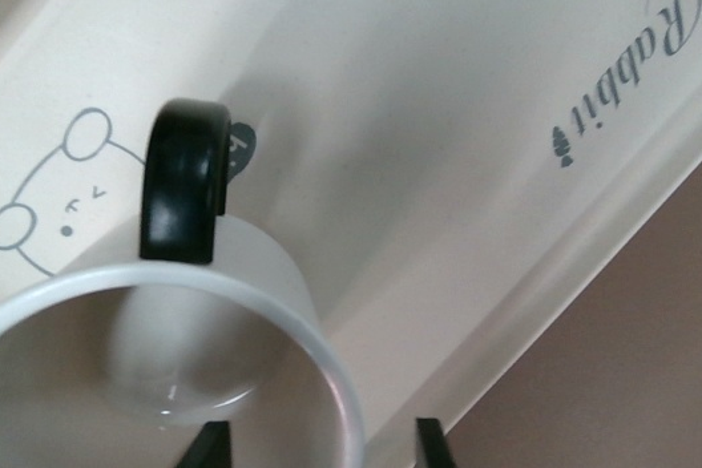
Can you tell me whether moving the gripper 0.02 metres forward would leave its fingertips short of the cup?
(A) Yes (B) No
(B) No
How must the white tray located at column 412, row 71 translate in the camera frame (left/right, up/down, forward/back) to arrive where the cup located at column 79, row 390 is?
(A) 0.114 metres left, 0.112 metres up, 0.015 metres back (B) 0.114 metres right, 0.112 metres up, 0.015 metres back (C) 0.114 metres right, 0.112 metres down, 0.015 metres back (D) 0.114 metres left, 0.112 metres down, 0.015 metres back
(D) 0.114 metres left, 0.112 metres down, 0.015 metres back
